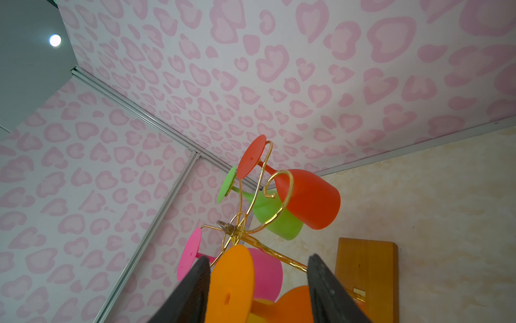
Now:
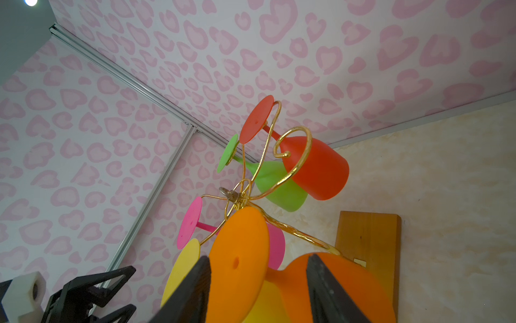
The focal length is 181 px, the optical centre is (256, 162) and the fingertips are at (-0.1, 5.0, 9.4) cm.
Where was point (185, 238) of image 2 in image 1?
[185, 269]
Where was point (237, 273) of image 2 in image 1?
[228, 309]
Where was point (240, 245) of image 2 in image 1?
[231, 281]
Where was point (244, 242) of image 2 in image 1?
[235, 280]
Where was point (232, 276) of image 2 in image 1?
[223, 311]
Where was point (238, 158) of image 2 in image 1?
[236, 189]
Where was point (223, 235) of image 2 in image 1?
[217, 271]
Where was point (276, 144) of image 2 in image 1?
[266, 184]
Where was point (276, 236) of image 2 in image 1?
[273, 267]
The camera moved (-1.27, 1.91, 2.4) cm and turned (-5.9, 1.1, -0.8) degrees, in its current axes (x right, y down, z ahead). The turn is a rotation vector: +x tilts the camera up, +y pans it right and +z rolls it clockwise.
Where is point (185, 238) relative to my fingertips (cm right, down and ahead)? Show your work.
Same point in image 1: (185, 269)
Lens distortion: small
Without the rotation = (185, 269) rotated by (5.9, -1.1, 0.8) degrees = (184, 245)
Disparity in y = 245 - 238 = 7 px, too small to triangulate
Depth by eye ~ 25.7 cm
Right of the camera ~ -10.0 cm
Down from the camera ~ 10.1 cm
Offset = (right, down, depth) - fingertips = (-10.0, 10.1, 25.7) - (-0.1, 5.0, 9.4) = (-9.9, 5.1, 16.3) cm
Between the fingers? no
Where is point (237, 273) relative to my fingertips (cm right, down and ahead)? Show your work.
Same point in image 1: (228, 309)
Lens distortion: small
Without the rotation = (228, 309) rotated by (5.9, -1.1, 0.8) degrees = (225, 280)
Disparity in x = 225 - 237 = -12 px
Pixels from centre = 225 - 256 = -31 px
Depth = (focal length * move right - pixels from centre * move ahead) / disparity = (181 * (-1.27) - (-31) * 2.4) / (-12) = (-229.87 - (-74.4)) / (-12) = -155.47 / (-12) = 13.0 cm
Right of the camera ~ -1.3 cm
Down from the camera ~ 7.5 cm
Offset = (right, down, depth) - fingertips = (-1.3, 7.5, 13.0) - (-0.1, 5.0, 9.4) = (-1.2, 2.5, 3.6) cm
Between the fingers? no
